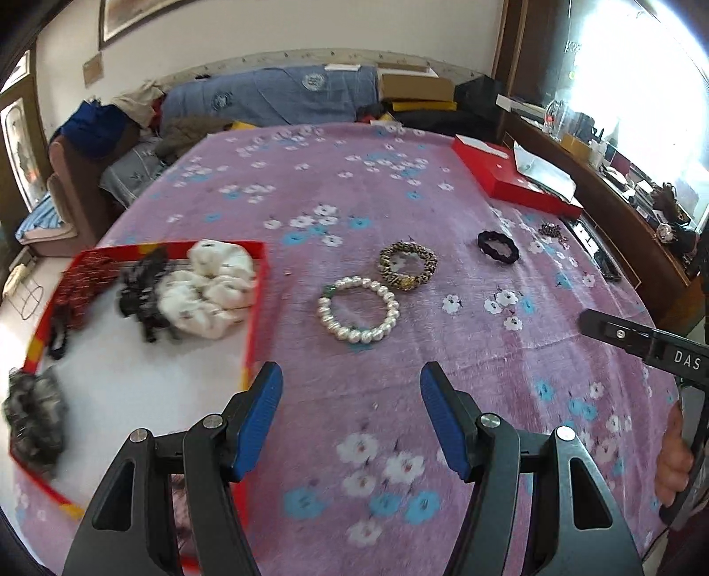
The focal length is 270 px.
Of the pair pixel (394, 180) and pixel (408, 429), the one farther out is pixel (394, 180).
In this image, the depth of pixel (246, 122) is roughly 126.0 cm.
The depth of pixel (219, 433) is 6.9 cm.
